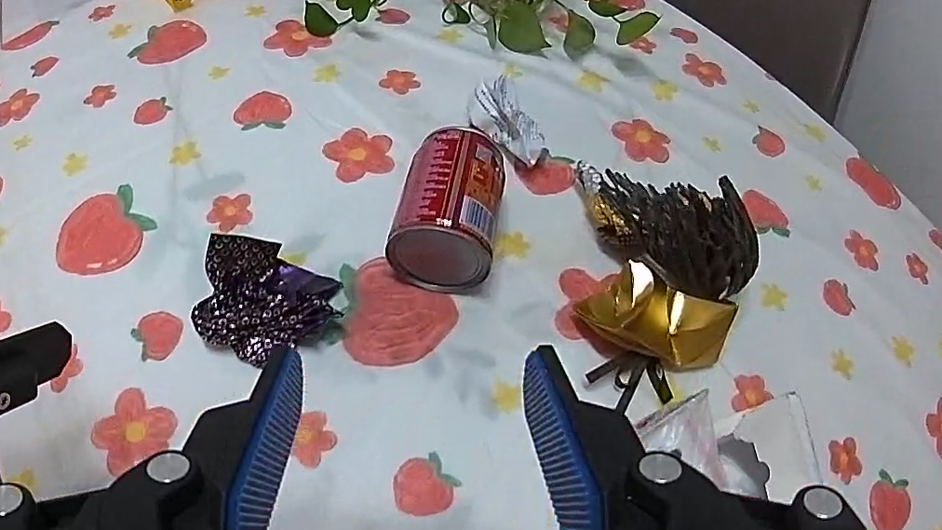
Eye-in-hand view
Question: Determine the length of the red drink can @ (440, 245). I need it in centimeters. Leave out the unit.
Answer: 10.7

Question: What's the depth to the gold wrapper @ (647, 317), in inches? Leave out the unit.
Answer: 12.6

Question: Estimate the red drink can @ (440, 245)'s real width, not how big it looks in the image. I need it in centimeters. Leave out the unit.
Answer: 5.8

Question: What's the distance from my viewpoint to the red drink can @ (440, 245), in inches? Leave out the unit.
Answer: 13.1

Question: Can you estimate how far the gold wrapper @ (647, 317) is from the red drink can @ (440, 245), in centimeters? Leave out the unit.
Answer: 13.2

